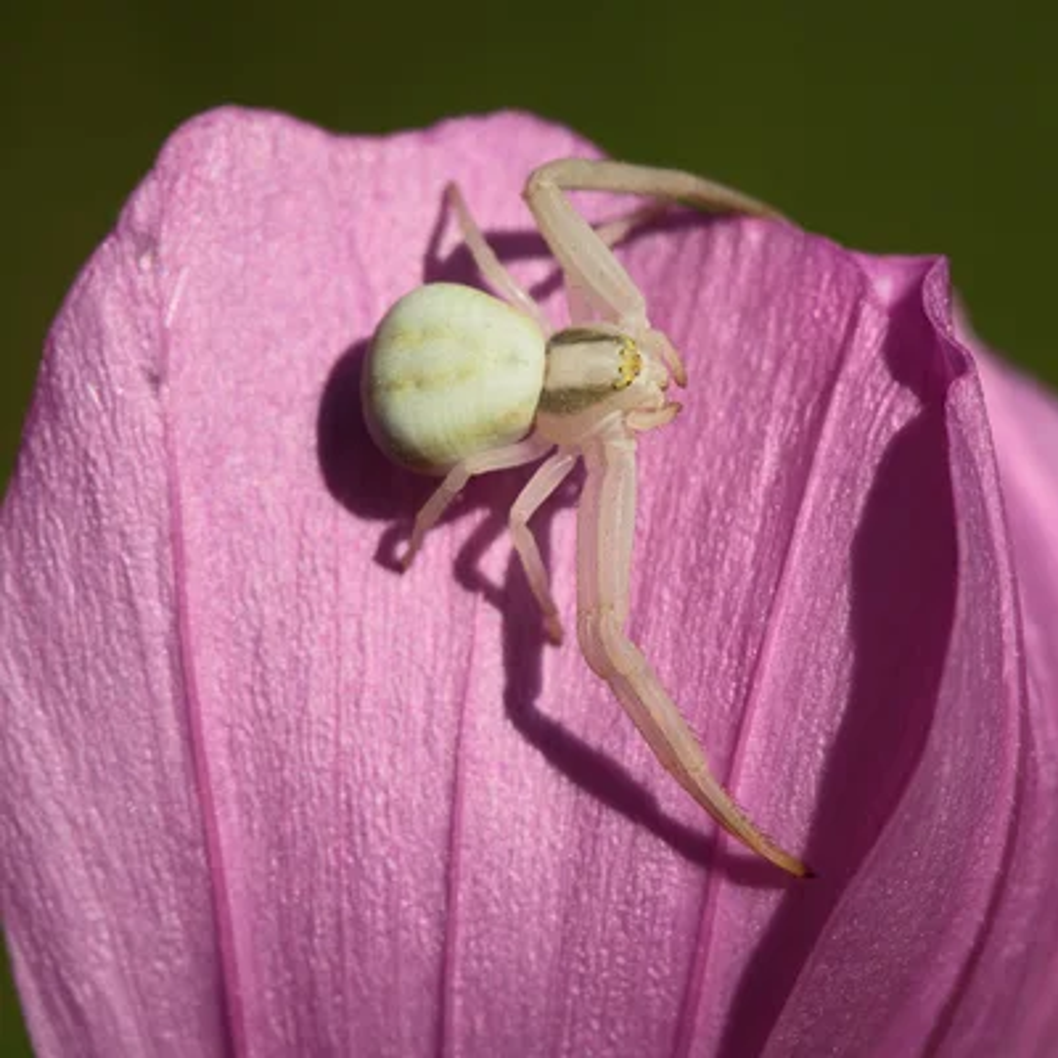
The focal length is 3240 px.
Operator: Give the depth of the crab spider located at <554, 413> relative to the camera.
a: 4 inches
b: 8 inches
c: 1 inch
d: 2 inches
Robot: a
